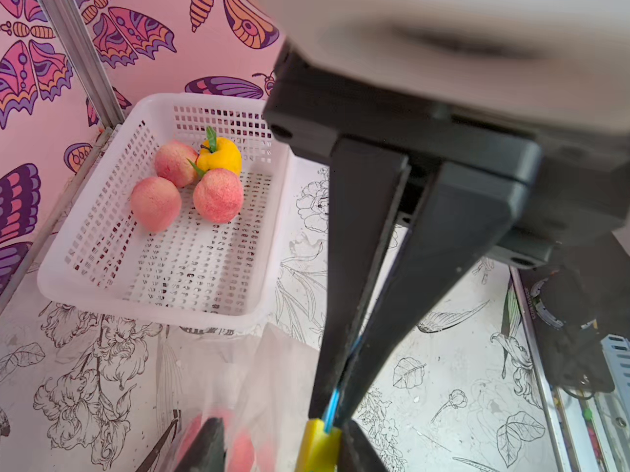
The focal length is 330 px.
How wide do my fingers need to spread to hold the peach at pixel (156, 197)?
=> Roughly 7.1cm
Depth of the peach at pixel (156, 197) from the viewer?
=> Roughly 46.3cm
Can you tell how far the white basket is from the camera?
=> Roughly 47.7cm
